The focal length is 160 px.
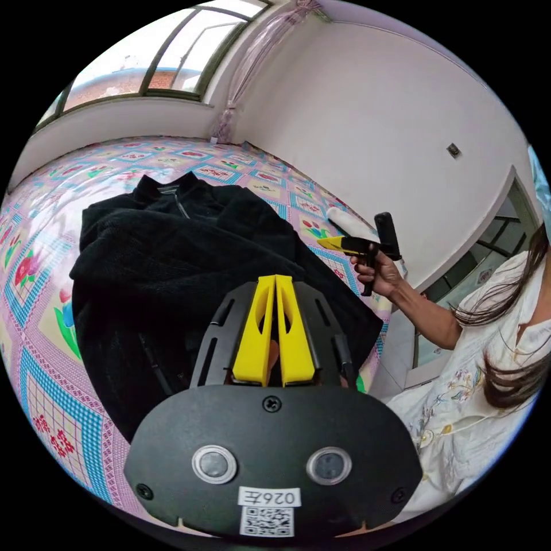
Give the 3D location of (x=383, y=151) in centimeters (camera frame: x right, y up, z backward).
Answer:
(79.2, 97.4, -82.4)

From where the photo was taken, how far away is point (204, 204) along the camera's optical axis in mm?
442

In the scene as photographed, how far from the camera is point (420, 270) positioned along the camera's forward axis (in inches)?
38.62

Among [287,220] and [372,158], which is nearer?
[287,220]

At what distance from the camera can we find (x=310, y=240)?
58.0 cm

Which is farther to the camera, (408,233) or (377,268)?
(408,233)

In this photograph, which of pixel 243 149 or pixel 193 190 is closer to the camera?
pixel 193 190

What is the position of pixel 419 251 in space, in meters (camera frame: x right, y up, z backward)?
(1.073, 0.218, -0.944)

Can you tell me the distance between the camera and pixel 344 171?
1081mm

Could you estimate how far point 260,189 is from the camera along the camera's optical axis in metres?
0.735

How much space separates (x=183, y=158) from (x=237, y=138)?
1096 mm

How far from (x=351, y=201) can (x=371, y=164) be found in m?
0.349

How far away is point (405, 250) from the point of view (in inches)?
39.99

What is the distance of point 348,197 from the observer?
3.777ft

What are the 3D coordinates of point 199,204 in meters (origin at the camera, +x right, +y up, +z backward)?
(-0.248, 0.237, -0.435)

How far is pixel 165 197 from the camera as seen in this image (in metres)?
0.399

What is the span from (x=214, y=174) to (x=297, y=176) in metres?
0.834

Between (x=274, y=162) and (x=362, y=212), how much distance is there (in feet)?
3.154

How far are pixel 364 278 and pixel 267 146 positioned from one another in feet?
5.780

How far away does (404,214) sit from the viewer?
922 mm

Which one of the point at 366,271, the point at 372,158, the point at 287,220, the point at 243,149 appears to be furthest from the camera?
the point at 243,149

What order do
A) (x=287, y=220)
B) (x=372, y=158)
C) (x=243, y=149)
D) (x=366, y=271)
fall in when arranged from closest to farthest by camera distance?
(x=366, y=271) → (x=287, y=220) → (x=372, y=158) → (x=243, y=149)

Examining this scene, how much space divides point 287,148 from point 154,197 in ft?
4.691
